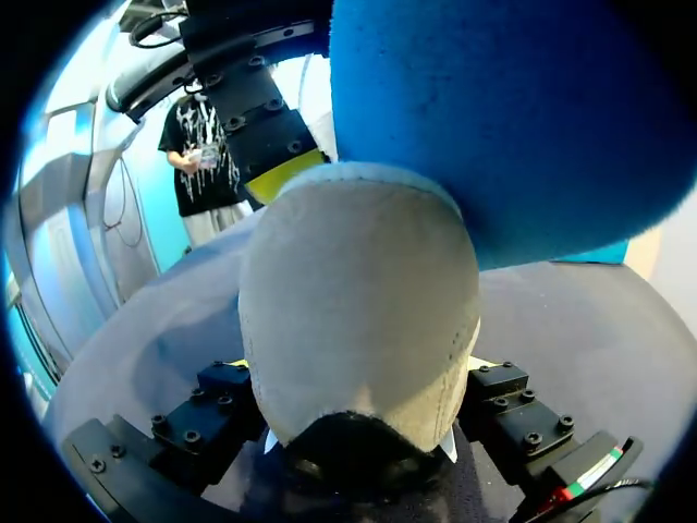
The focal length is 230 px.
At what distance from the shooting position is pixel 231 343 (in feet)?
0.53

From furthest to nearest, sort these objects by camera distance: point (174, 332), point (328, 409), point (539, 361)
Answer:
1. point (174, 332)
2. point (539, 361)
3. point (328, 409)

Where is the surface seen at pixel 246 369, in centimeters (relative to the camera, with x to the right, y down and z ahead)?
(-4.4, 3.8, 7.2)

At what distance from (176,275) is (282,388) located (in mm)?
345

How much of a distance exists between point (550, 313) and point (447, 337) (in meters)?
0.22

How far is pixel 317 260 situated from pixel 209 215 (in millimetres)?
1101

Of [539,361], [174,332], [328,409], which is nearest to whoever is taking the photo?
[328,409]

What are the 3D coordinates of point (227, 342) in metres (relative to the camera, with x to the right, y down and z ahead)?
(-0.116, 0.063, 0.162)

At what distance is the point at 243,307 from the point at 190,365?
0.14 meters

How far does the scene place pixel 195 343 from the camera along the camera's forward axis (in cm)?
15.5

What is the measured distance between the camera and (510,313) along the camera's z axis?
18.9 cm

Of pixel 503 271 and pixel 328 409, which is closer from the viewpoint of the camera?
pixel 328 409

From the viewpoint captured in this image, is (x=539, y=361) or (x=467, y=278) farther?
(x=539, y=361)

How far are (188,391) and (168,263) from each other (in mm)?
2401

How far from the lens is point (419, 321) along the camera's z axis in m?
0.05

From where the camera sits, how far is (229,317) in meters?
0.19

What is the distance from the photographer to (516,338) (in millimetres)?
158

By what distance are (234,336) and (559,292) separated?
0.36 meters

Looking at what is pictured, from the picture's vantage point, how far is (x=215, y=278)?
10.24 inches

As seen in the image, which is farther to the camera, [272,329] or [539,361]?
[539,361]

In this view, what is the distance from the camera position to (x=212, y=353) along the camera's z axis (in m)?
0.15

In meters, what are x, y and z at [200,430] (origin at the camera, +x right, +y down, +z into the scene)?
(-0.045, 0.044, 0.038)

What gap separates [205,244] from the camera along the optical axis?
0.38 meters
